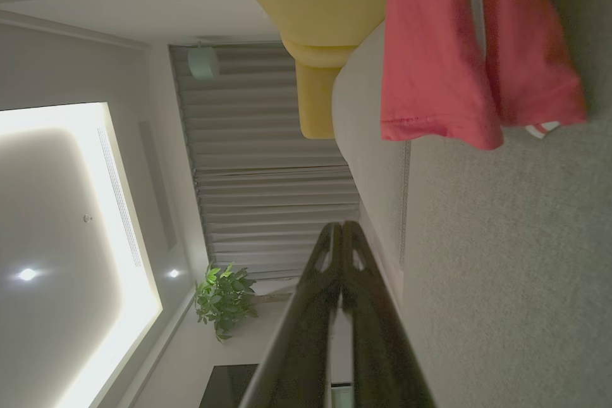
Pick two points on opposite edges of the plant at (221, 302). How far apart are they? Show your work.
True size ~ 60.8 cm
Edge pixels: (195, 305), (250, 300)
Apparent size = sqrt((250 - 195)**2 + (305 - 300)**2) = 55 px
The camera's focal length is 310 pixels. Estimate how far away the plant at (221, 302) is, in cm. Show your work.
Depth = focal length * true size / apparent size = 310 * 60.8 / 55 = 342.7 cm
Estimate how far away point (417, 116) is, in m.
0.220
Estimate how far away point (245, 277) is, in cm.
353.5
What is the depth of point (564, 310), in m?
0.143
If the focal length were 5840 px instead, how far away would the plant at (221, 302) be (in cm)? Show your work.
Depth = focal length * true size / apparent size = 5840 * 60.8 / 55 = 6455.9 cm
